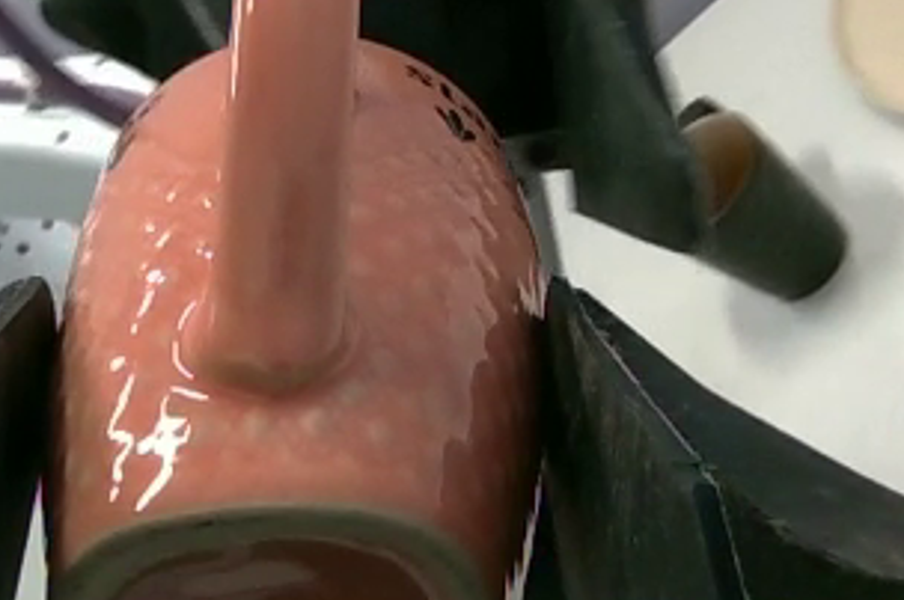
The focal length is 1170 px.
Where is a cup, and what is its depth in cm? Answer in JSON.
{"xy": [292, 479], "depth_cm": 10.1}
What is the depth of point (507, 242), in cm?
13.6
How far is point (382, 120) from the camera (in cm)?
14.0
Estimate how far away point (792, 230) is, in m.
0.526
